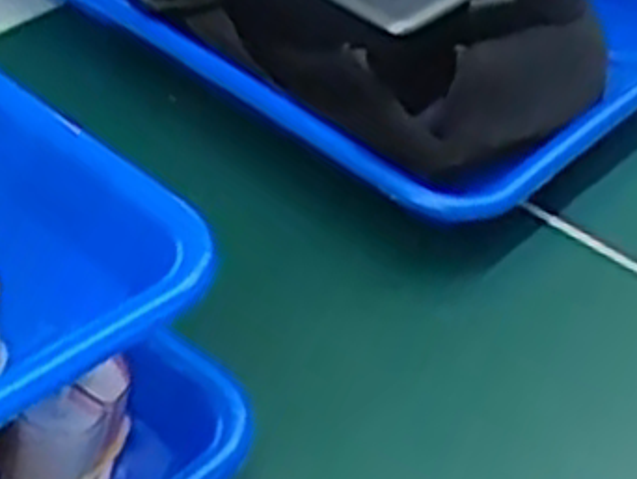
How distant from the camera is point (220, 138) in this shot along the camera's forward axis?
0.562 meters

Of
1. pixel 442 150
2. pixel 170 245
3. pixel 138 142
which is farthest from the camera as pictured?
pixel 138 142

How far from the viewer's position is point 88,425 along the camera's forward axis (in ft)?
1.148

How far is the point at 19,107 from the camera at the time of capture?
388mm

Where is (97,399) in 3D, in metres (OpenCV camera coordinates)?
(-0.059, 0.043, 0.352)

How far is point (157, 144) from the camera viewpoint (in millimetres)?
585

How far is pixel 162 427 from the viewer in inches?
16.44

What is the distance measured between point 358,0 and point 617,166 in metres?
0.142

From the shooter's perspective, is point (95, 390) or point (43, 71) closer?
point (95, 390)

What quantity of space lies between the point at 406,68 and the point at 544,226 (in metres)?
0.084

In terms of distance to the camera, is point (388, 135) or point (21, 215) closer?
point (21, 215)

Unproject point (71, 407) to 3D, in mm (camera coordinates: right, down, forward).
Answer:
(-66, 44, 350)

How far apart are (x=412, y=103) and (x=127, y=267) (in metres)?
0.178

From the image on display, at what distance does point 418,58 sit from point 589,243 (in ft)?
0.330

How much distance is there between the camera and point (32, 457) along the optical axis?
0.351 metres

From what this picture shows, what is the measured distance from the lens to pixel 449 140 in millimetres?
493

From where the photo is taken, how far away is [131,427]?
41.9 centimetres

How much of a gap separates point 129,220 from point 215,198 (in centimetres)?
21.6

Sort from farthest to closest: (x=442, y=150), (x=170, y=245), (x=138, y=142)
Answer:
(x=138, y=142), (x=442, y=150), (x=170, y=245)

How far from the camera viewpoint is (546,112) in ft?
1.750

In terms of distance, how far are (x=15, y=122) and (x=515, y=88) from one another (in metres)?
0.228

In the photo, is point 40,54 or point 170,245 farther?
point 40,54

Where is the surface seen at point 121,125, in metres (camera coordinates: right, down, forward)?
(-0.090, -0.052, 0.595)
